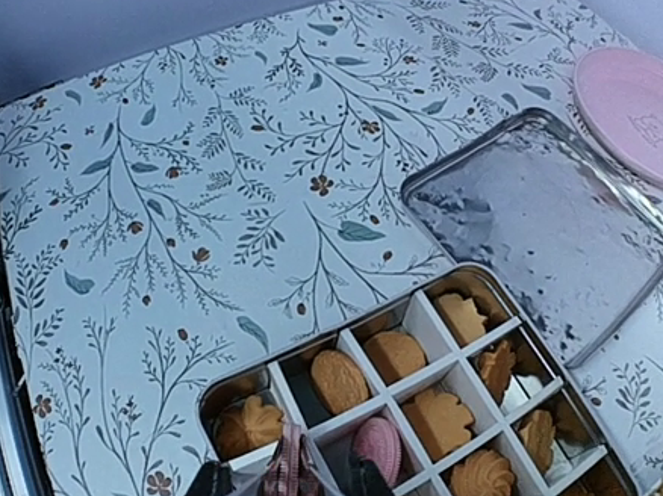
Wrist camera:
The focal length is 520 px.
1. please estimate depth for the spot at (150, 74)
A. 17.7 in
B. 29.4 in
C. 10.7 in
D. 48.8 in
A.
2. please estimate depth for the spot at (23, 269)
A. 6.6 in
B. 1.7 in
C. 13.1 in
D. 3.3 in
C.
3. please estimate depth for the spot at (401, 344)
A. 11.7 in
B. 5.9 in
A.
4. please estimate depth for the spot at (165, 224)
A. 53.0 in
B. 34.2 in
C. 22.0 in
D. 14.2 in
D.
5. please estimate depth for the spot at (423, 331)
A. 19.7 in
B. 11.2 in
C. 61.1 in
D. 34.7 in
B.
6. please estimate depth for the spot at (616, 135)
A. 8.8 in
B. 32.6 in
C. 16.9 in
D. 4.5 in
C.
